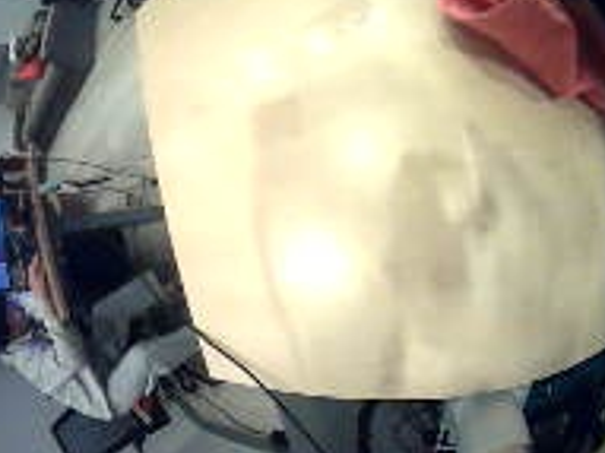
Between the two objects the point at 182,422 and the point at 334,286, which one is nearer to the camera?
the point at 334,286

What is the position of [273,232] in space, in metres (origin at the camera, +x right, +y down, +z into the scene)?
(-0.033, 0.007, 0.275)

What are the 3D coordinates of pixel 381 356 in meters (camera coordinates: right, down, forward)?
(0.095, 0.142, 0.245)

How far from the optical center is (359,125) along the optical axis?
23.2 cm

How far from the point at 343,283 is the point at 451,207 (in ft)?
0.43

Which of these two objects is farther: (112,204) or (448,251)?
(112,204)

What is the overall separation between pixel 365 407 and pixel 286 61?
44.6cm

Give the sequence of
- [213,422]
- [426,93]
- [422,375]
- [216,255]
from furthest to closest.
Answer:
[213,422]
[216,255]
[422,375]
[426,93]

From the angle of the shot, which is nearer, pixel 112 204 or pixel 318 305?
pixel 318 305

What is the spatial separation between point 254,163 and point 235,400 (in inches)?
64.21

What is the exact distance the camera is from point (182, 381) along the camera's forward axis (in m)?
1.34

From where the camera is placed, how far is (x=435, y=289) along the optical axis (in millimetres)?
223

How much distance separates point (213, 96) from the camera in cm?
28.3

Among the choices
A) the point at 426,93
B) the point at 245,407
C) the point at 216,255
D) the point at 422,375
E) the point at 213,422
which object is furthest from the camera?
the point at 213,422

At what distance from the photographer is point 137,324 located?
1219mm

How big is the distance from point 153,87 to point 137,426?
174.6cm

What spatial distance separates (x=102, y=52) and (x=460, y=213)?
297.4 cm

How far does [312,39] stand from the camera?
23.3cm

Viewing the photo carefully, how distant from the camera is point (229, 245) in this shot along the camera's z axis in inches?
11.75

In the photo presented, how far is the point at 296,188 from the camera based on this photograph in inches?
10.27

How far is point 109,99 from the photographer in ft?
4.83

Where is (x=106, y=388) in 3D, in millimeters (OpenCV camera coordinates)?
(-898, 782, 712)
